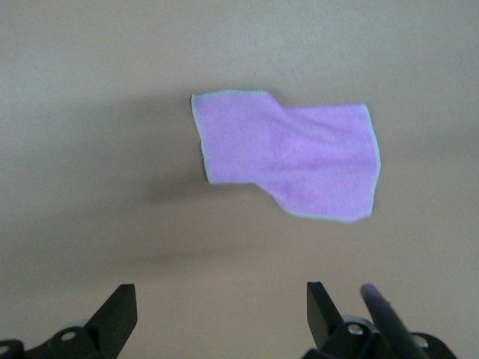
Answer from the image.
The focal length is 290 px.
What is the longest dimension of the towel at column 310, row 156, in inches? 10 in
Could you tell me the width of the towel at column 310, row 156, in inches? 5 in
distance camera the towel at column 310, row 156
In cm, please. 39 cm
